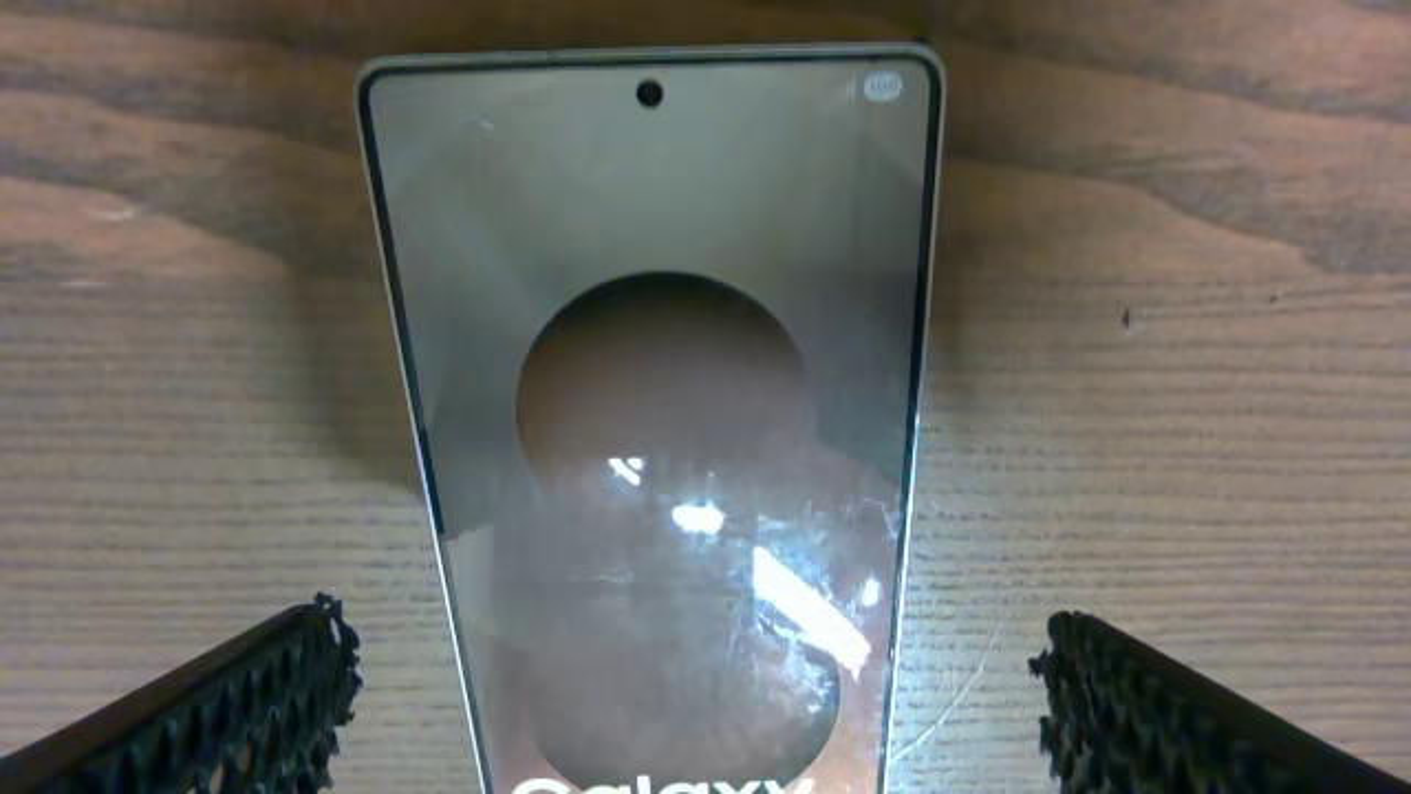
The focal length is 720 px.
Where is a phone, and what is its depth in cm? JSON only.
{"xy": [653, 208], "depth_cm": 9.7}
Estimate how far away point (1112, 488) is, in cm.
12.8
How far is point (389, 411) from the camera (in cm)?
11.6
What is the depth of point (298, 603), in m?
0.127
